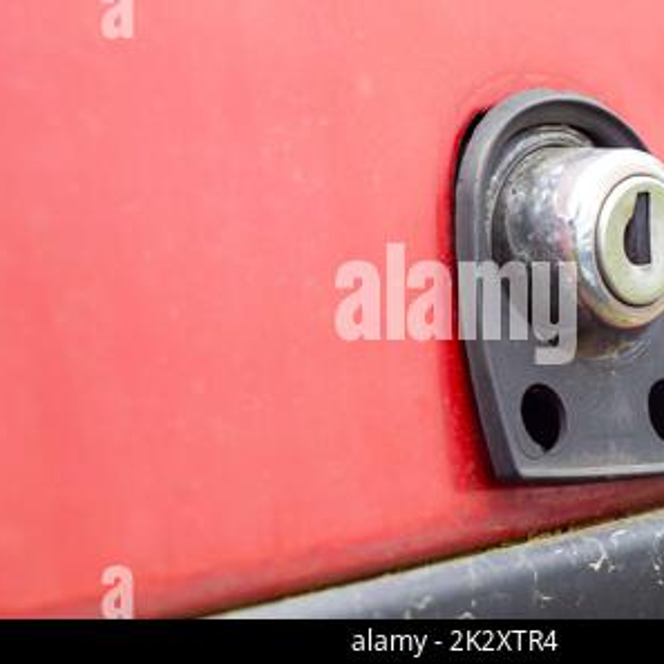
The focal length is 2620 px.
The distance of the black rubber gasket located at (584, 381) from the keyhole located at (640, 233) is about 0.8 inches.
